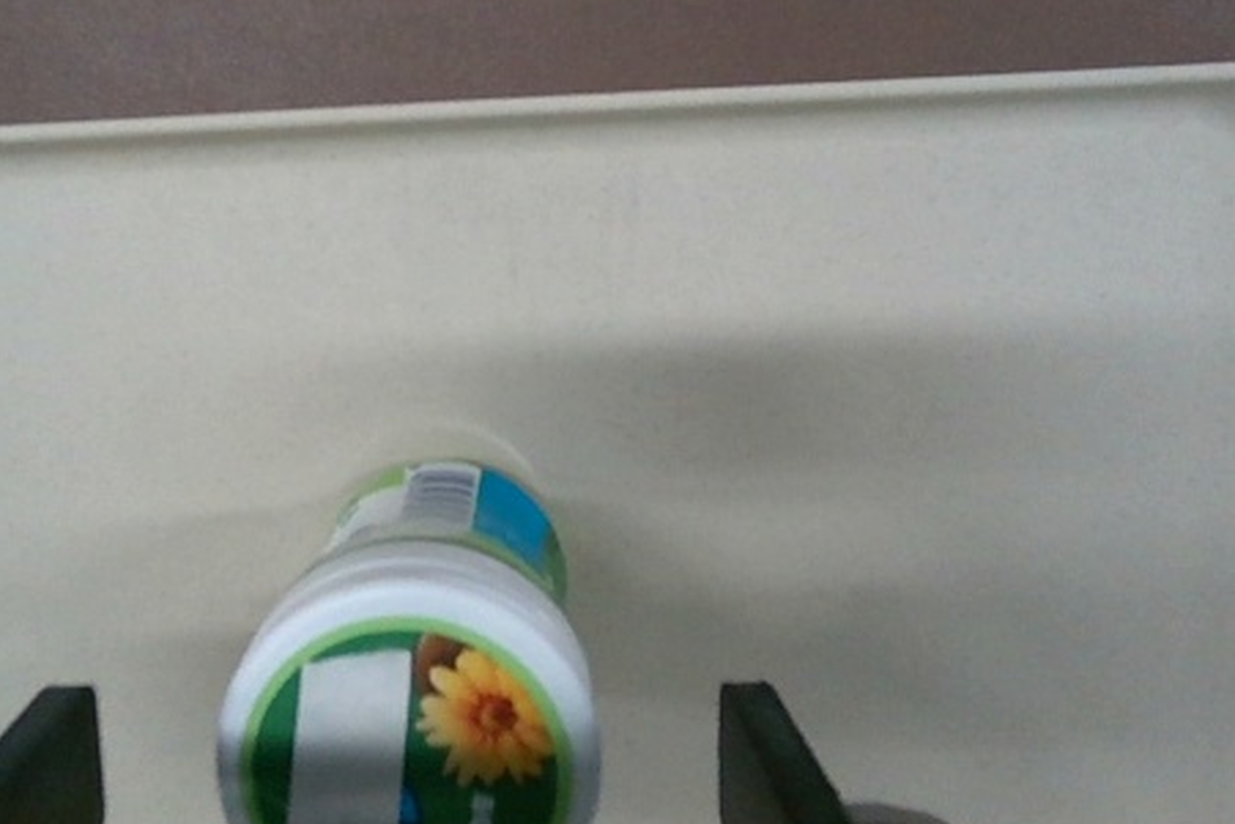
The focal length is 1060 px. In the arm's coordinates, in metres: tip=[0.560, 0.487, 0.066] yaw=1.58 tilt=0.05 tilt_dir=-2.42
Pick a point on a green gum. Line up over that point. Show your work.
Green gum: pixel (409, 759)
Going straight down, the gripper lands at: (414, 692)
Gap right in the picture ≈ 0.000 m
Gap up in the picture ≈ -0.005 m
Picture right, in the arm's axes = (cos(yaw), sin(yaw)) = (cos(1.58), sin(1.58)) = (-0.009, 1.000)
Picture up, in the arm's axes = (-sin(yaw), cos(yaw)) = (-1.000, -0.009)
Move = gap right * picture right + gap up * picture up = 0.000 * (-0.009, 1.000) + (-0.005) * (-1.000, -0.009) = (0.005, 0.000) m
Target = tip + move = (0.560, 0.487) + (0.005, 0.000) = (0.565, 0.487) m
Distance to move = sqrt(0.005^2 + 0.000^2) = 0.005 m
Lined up before moving (within 0.02 m)? 0.005 < 0.02, so yes
